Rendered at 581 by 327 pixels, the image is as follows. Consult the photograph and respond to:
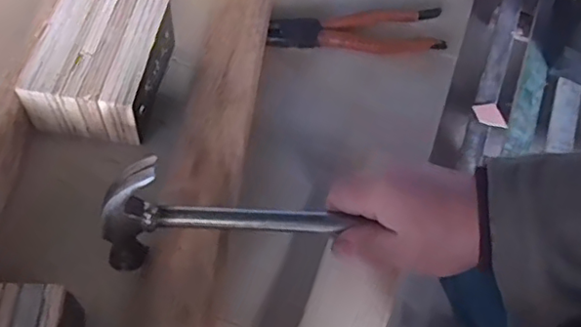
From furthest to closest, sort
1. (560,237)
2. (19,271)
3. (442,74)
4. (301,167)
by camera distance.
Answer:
(442,74) > (301,167) > (19,271) > (560,237)

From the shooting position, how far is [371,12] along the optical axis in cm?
60.4

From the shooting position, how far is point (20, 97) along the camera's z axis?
48.4 cm

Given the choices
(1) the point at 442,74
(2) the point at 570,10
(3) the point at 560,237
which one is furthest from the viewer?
(2) the point at 570,10

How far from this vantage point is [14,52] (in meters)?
0.566

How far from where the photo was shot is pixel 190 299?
1.401ft

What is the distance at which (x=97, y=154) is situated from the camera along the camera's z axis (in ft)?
1.701

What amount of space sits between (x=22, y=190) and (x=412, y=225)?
31.7 cm

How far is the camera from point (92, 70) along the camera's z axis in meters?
0.493

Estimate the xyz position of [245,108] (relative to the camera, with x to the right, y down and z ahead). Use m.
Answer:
(-0.037, -0.046, 0.504)

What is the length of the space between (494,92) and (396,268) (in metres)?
0.888

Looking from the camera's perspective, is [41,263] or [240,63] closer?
[41,263]

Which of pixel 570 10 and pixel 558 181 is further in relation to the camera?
pixel 570 10

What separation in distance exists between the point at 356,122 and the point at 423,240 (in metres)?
0.169

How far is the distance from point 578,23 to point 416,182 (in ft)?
3.241

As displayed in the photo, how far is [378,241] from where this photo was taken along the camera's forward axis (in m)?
0.425

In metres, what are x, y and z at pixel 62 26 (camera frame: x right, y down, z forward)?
(-0.191, -0.115, 0.511)

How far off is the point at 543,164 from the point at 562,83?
0.967 metres

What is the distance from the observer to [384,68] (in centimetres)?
57.9

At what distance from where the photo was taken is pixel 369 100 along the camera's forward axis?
56.1cm

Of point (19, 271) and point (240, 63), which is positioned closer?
point (19, 271)

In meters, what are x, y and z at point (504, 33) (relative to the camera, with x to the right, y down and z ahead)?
(0.469, -0.285, 1.298)

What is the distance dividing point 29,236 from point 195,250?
14.2 centimetres
